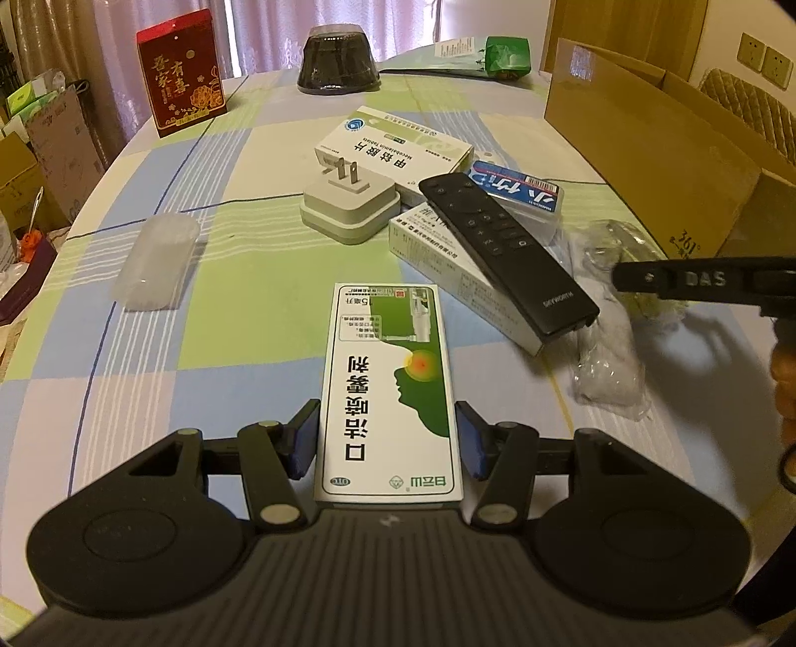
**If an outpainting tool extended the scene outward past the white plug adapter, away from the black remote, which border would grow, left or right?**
left

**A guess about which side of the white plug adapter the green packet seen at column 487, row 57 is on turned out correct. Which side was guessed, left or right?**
right

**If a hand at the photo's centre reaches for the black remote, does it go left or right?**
right

